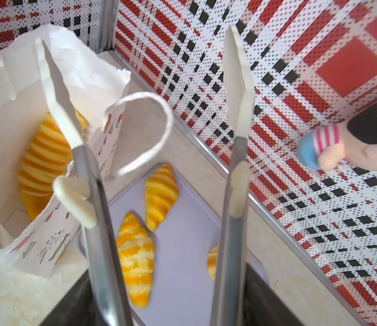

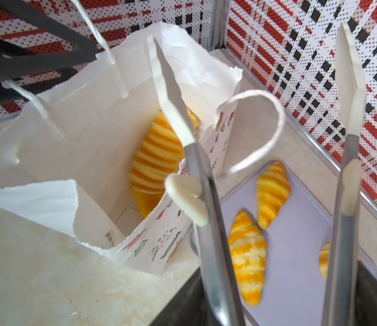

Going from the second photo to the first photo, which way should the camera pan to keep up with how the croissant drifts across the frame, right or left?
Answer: left
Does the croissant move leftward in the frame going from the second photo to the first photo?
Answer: yes
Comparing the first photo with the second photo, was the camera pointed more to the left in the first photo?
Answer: no
